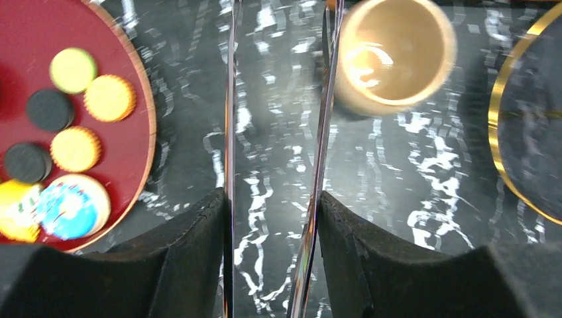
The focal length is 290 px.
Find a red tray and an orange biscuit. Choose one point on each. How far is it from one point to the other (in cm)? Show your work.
Red tray: pixel (46, 26), depth ≈ 29.7 cm
Orange biscuit: pixel (110, 97), depth ≈ 29.7 cm
Offset across the image ≈ 10.1 cm
Depth offset = 29.7 - 29.7 = 0.0 cm
Straight-line distance = sqrt(offset across the image^2 + depth offset^2) = sqrt(10.1^2 + 0.0^2) = 10.1 cm
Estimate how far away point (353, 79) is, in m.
0.225
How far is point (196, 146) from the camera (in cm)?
32.1
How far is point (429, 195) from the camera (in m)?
0.329
